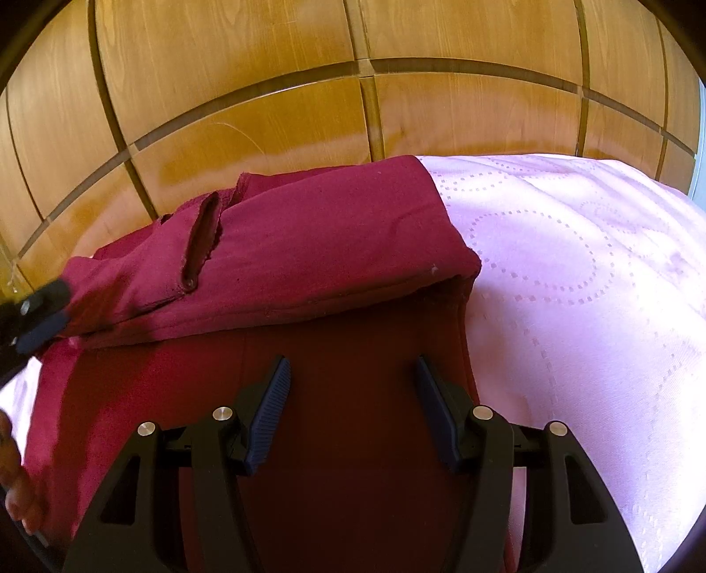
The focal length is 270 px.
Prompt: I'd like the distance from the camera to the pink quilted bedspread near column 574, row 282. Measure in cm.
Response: It's roughly 13.2 centimeters from the lens.

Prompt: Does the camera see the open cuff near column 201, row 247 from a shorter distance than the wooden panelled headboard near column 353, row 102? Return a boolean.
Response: True

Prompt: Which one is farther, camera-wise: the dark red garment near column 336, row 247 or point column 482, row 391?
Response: The dark red garment near column 336, row 247, by depth.

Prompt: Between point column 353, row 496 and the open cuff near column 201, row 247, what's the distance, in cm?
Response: Looks like 18.5 centimeters.

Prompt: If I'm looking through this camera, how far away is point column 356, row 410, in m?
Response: 0.109 meters or so.

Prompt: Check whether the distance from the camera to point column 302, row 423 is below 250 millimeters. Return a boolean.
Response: True

